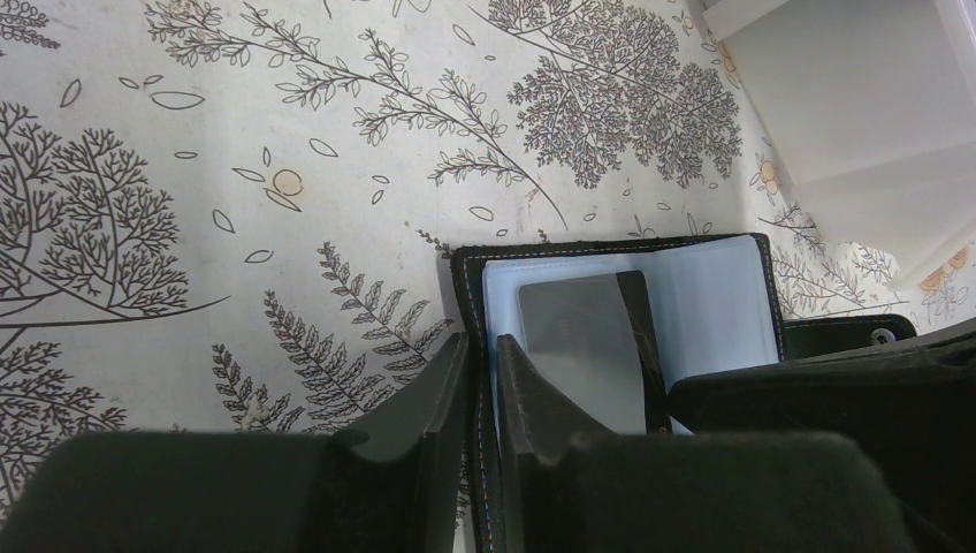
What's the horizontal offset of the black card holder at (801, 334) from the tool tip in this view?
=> Right 0.142 metres
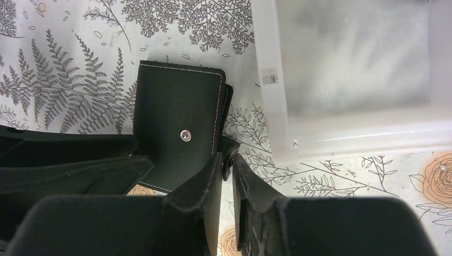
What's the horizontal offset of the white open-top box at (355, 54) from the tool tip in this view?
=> Right 0.090 metres
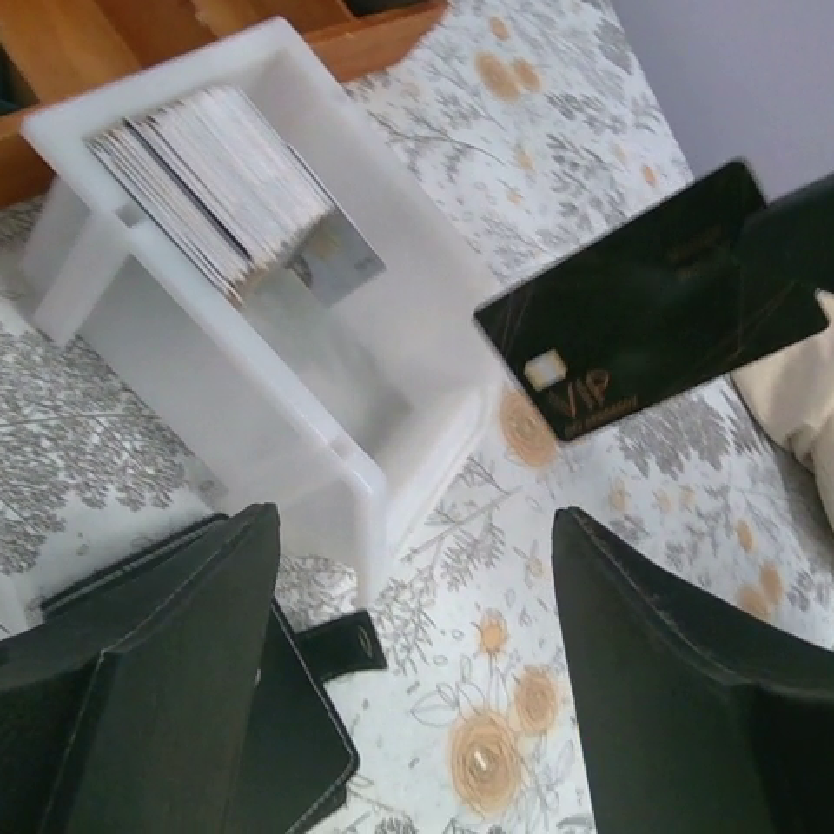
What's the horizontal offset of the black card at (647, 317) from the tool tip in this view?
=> Right 0.063 metres
